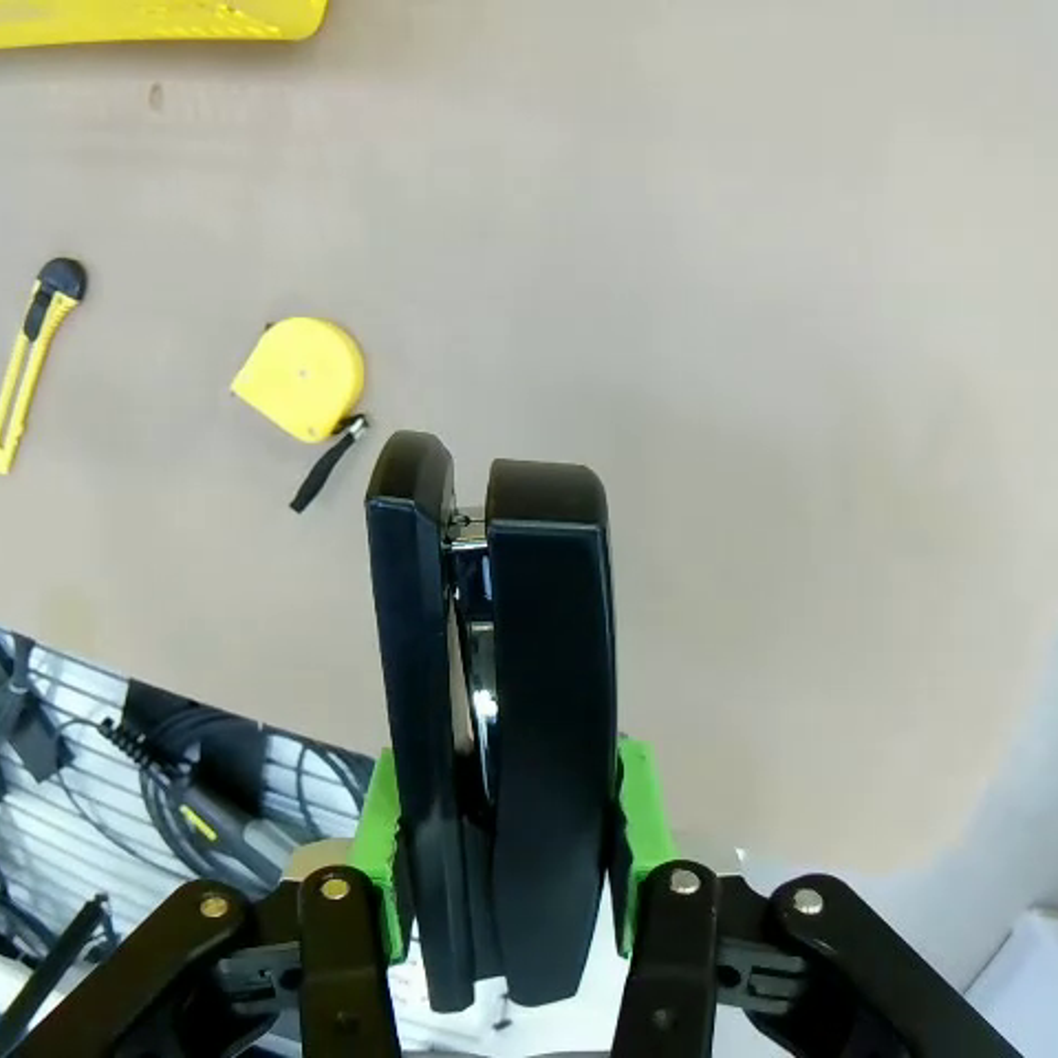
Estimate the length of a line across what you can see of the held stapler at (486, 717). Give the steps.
True size: about 3.3 cm
Edges: (392, 724), (616, 708)
Size in the image = sqrt((616 - 392)^2 + (724 - 708)^2) = 225 px
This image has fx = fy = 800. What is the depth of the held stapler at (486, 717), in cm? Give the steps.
Distance from the camera = focal length * true size / size in the image = 800 * 3.3 / 225 = 11.7 cm
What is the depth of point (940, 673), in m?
0.411
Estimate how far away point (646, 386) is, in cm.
39.2
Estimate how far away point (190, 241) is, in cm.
39.7
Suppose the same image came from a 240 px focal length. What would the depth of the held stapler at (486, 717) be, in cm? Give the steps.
Distance from the camera = focal length * true size / size in the image = 240 * 3.3 / 225 = 3.5 cm
